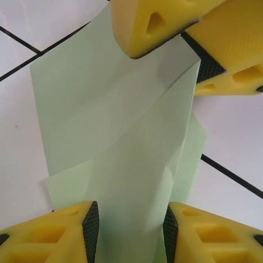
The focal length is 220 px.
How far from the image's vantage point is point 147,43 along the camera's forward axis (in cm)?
6.2

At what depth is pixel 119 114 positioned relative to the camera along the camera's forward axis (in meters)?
0.14

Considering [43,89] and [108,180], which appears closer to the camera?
[108,180]

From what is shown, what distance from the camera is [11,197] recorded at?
11.0cm

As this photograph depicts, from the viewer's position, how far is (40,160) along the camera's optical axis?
4.78 inches

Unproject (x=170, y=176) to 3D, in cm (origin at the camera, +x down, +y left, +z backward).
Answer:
(2.3, -2.0, -11.1)

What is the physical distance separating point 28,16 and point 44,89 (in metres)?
0.10

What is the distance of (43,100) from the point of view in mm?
145

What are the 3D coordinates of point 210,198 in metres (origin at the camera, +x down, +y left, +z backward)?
(0.036, -0.042, -0.115)

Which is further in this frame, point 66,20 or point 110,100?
point 66,20

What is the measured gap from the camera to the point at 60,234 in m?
0.07

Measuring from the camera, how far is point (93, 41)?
0.596ft

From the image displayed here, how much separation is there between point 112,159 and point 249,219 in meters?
0.08

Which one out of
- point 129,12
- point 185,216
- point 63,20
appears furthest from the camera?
point 63,20

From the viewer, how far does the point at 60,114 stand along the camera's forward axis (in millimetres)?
140

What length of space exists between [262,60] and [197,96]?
8.4 cm

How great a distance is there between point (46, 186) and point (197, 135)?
0.308ft
